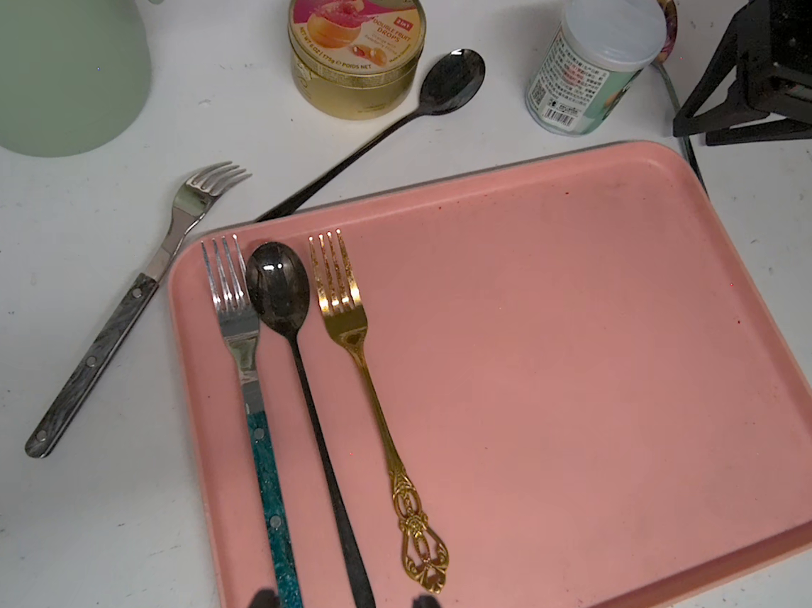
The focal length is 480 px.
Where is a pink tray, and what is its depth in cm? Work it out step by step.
Position in the image: (600, 383)
Endpoints: (205, 510), (761, 297)
Size in the image = sqrt((761 - 205)**2 + (510 - 297)**2) = 595 px
Real size ~ 38.4 cm
Distance from the camera = focal length * real size / size in the image = 480 * 38.4 / 595 = 31.0 cm
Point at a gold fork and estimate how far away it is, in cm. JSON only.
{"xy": [345, 316], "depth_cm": 30.3}
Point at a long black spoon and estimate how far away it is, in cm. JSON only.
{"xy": [452, 83], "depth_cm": 35.2}
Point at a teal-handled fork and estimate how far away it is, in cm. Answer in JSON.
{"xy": [240, 337], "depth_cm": 29.0}
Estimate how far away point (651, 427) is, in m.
0.301
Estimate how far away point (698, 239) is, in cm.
34.5
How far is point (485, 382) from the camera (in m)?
0.302
